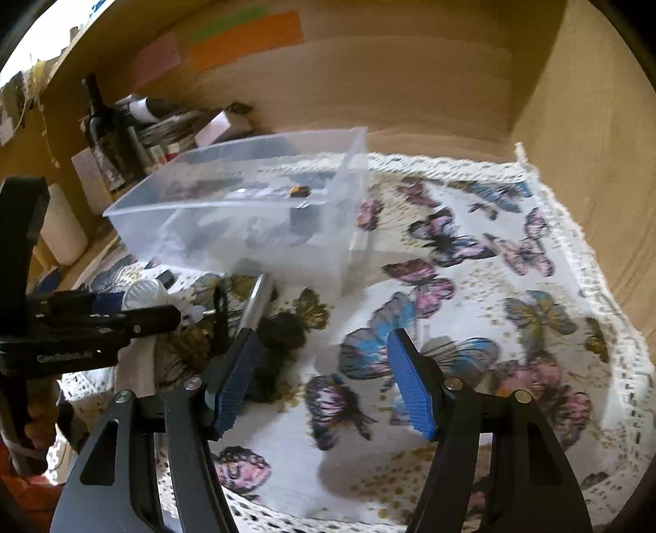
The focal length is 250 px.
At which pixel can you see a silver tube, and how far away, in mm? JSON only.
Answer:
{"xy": [256, 304], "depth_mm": 170}

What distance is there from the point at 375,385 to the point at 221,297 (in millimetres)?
131

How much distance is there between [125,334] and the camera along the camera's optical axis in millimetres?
111

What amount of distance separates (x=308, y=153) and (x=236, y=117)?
0.582 feet

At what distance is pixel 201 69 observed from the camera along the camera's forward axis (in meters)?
0.31

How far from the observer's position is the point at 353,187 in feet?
0.62

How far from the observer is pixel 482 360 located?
119mm

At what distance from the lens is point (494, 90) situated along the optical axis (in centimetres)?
23.6

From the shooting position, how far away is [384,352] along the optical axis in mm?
144

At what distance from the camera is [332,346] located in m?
0.15

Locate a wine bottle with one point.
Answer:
(107, 135)

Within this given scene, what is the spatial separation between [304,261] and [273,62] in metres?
0.36

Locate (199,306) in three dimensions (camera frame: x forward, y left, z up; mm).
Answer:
(186, 98, -28)

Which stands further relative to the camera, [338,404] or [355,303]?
[355,303]

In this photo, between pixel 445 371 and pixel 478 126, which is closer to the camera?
pixel 445 371

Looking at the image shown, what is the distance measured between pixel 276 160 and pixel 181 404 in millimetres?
318

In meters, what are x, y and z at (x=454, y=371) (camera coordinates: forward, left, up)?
(0.120, -0.074, -0.056)

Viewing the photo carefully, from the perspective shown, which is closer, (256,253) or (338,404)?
(338,404)

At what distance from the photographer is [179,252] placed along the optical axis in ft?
0.68
